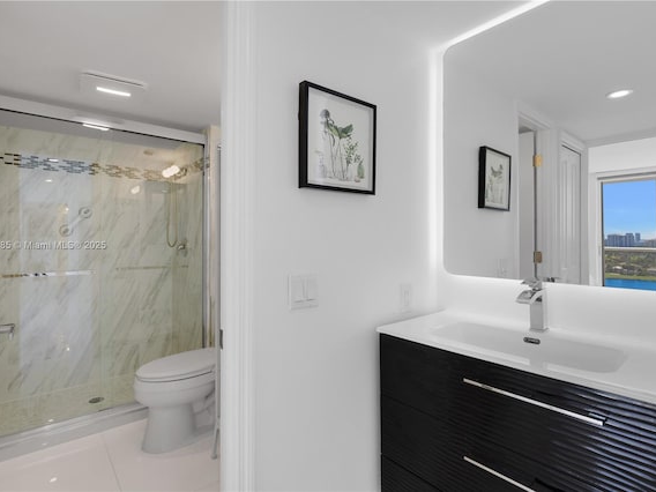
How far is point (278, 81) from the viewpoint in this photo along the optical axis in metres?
1.30

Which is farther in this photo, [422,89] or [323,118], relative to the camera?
[422,89]

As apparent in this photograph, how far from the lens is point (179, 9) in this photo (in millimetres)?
1596

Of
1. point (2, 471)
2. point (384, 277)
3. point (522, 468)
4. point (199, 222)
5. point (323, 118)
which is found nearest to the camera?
point (522, 468)

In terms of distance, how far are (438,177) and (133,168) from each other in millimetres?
2383

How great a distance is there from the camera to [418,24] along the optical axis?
1.69 meters

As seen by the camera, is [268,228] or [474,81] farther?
[474,81]

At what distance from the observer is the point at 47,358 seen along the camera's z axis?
8.82 ft

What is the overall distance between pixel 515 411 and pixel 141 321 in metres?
2.83

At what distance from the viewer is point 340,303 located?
149cm

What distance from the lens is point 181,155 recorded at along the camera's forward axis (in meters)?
3.22

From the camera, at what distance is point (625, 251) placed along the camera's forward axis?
1425 mm

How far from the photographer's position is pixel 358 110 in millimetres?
1528

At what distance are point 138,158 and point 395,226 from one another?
232 centimetres

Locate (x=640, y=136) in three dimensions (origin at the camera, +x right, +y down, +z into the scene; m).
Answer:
(1.15, -0.40, 1.40)

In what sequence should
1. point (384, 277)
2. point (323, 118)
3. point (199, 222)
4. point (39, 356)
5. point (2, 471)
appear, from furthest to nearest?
point (199, 222)
point (39, 356)
point (2, 471)
point (384, 277)
point (323, 118)

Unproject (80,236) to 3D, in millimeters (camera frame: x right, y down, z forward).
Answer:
(-1821, -72, 2795)

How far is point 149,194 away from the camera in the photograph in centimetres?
311

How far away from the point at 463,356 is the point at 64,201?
2.85 m

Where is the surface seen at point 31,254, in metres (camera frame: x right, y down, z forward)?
(-2.06, 0.06, 2.64)

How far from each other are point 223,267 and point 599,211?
4.72ft

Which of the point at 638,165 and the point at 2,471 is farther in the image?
the point at 2,471

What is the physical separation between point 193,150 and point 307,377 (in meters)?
2.50
